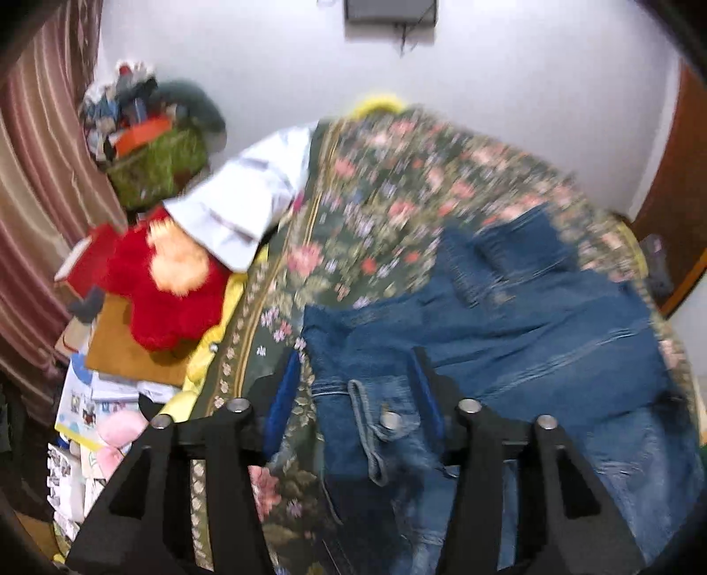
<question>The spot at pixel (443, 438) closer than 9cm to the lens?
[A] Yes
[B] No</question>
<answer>A</answer>
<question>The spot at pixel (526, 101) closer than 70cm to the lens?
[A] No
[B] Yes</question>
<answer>A</answer>
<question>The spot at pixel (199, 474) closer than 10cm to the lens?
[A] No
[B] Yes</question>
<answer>A</answer>
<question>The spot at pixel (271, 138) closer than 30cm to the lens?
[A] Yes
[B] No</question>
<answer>B</answer>
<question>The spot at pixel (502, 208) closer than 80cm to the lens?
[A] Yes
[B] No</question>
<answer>A</answer>
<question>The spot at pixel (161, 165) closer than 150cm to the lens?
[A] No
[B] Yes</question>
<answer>B</answer>
